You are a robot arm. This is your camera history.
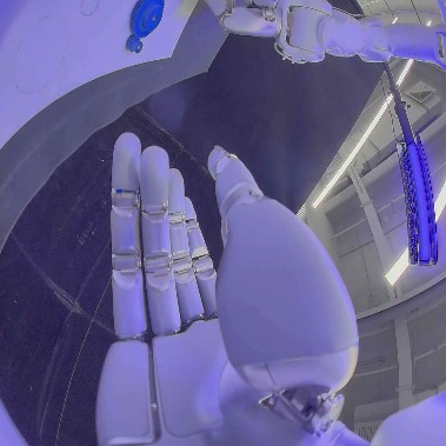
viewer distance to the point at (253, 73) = 67.5 cm
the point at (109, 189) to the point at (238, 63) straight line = 81.1 cm
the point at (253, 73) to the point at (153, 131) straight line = 62.0 cm
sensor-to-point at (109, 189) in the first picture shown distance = 62.6 cm
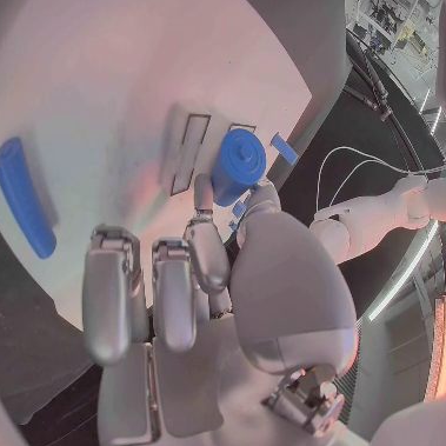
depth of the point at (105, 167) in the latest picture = 7.3 cm
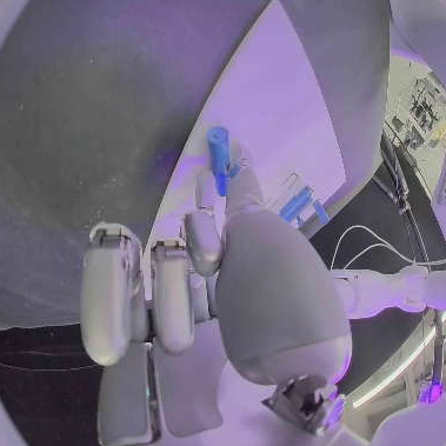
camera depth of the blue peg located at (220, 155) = 10.6 cm
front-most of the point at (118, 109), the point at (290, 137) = The point at (118, 109)
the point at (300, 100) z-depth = 10.7 cm
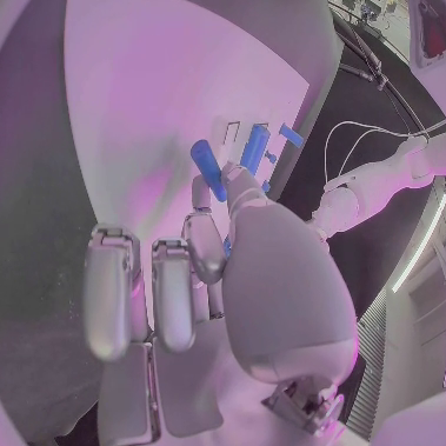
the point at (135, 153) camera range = 9.0 cm
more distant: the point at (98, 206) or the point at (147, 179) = The point at (147, 179)
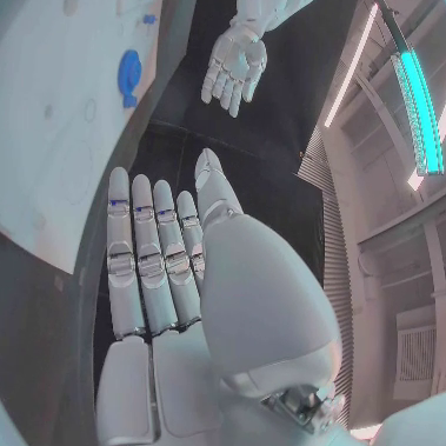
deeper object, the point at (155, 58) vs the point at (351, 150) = The point at (351, 150)
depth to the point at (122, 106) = 20.4 cm
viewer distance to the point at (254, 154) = 114.2 cm
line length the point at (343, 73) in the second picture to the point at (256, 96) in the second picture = 43.8 cm
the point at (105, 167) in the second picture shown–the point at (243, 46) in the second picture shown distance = 10.9 cm
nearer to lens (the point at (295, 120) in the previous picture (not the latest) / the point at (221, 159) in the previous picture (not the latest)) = The point at (221, 159) in the previous picture (not the latest)
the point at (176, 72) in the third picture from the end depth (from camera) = 6.9 cm
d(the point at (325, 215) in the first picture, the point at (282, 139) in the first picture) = 228.0 cm
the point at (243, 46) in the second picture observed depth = 8.4 cm
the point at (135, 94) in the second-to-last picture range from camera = 6.9 cm
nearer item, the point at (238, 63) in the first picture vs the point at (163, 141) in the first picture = The point at (238, 63) in the first picture
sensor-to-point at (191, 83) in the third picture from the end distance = 7.7 cm
